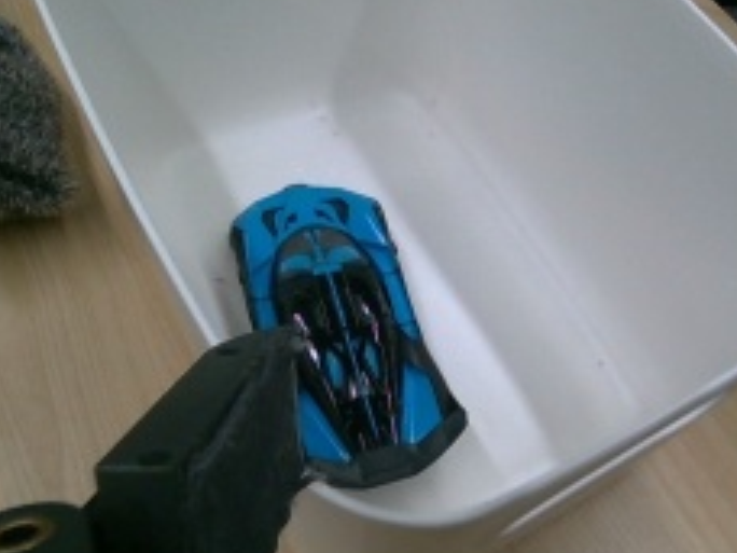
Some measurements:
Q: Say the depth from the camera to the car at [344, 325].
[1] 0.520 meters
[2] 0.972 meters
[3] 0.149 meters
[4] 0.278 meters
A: [4] 0.278 meters
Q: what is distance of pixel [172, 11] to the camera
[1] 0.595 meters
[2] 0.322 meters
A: [2] 0.322 meters
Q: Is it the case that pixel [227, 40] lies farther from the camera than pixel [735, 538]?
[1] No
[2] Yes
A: [2] Yes
